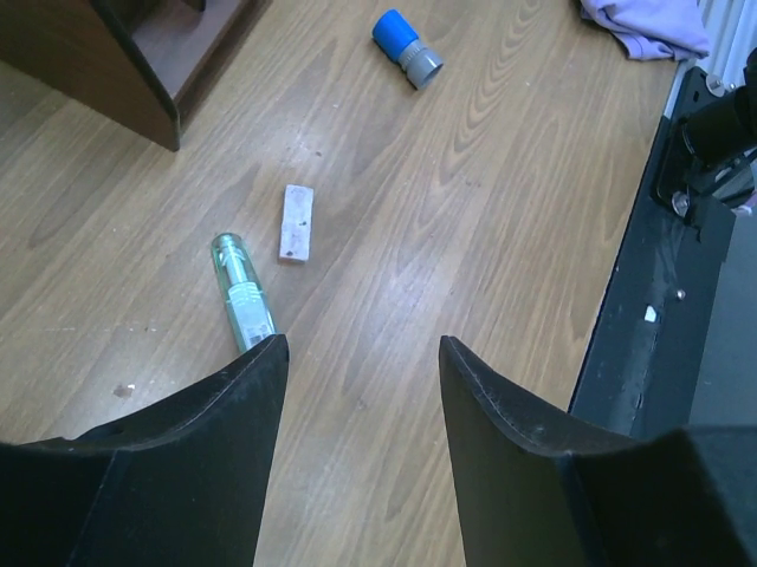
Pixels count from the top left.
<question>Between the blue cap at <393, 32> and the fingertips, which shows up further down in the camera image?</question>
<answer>The fingertips</answer>
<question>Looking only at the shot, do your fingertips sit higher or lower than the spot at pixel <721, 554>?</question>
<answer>Higher</answer>
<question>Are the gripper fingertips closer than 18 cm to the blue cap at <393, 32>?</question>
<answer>Nope</answer>
